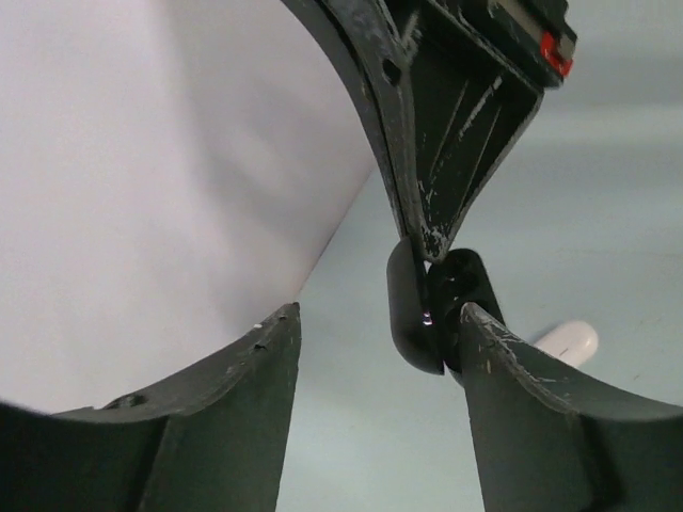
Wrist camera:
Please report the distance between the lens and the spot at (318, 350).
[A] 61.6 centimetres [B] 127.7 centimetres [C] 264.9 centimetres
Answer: [A] 61.6 centimetres
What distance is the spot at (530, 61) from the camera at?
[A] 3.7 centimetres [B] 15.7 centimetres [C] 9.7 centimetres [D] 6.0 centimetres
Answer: [B] 15.7 centimetres
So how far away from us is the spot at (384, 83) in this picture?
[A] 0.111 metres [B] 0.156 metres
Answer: [B] 0.156 metres
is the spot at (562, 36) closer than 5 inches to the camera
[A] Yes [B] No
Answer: [B] No
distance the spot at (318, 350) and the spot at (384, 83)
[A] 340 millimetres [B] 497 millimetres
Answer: [B] 497 millimetres
